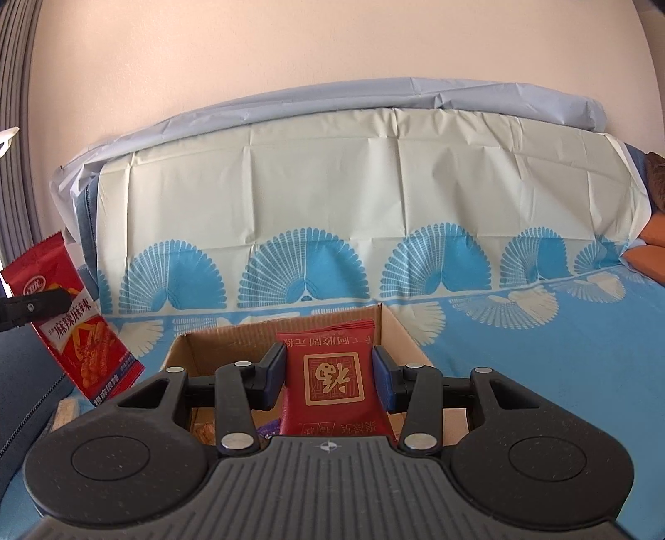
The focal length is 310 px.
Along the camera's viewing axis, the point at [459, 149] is 626 millimeters out.
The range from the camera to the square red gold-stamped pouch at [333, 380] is 121 millimeters.
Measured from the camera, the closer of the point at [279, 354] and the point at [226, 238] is the point at [279, 354].
